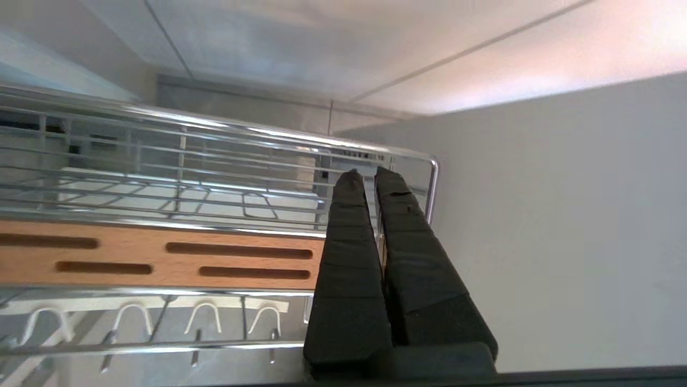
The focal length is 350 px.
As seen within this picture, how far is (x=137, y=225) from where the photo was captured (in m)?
0.265

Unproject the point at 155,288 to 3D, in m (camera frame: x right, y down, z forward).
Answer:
(-0.149, 0.072, 0.275)

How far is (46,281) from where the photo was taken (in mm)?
254

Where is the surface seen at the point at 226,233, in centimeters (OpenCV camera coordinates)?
(-9.4, 2.9, 28.2)

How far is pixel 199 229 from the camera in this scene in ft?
0.912

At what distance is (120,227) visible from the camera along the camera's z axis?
264 millimetres

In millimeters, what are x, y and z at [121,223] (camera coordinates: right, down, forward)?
(-168, 20, 263)

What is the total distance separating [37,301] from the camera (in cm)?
31.8

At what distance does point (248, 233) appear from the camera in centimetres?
28.4

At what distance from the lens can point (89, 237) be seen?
0.262m

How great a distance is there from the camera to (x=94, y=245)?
26.6cm

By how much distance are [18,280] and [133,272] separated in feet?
0.244

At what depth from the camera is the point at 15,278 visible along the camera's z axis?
24.8 centimetres
